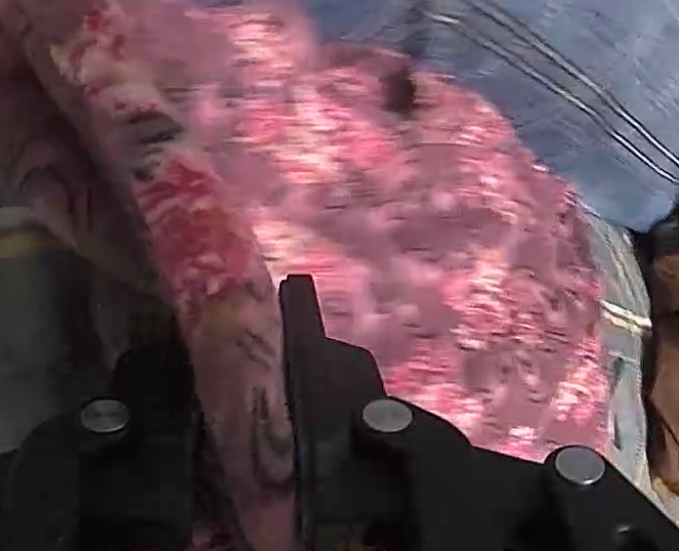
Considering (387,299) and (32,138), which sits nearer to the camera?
(32,138)

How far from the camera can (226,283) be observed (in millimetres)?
92

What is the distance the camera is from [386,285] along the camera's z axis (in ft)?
0.919

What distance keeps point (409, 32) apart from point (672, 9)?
15.8cm

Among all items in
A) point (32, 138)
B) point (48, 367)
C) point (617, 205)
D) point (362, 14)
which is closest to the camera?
point (32, 138)

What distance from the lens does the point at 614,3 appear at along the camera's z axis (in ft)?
0.898

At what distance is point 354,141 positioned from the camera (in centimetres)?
27.6

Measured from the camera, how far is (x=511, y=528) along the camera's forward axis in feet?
0.240

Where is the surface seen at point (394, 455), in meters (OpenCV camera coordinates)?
(0.007, 0.023, 0.077)

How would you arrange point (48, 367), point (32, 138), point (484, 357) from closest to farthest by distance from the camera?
point (32, 138) < point (48, 367) < point (484, 357)

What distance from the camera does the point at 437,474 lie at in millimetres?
72

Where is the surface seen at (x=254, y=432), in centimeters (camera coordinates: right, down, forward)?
(-1.1, 2.2, 8.6)

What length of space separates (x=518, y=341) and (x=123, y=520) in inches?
11.59

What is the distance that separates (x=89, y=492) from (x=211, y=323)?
31mm

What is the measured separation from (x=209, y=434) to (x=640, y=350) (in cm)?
52.8

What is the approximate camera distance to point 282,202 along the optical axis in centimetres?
25.1

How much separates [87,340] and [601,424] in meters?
0.333

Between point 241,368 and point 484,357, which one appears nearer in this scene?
point 241,368

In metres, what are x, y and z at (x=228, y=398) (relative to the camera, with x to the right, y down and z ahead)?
(-0.015, 0.018, 0.087)

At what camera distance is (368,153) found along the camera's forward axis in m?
0.281

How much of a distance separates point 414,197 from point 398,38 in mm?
75

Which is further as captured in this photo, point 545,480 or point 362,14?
point 362,14

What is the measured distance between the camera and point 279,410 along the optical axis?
0.286 feet
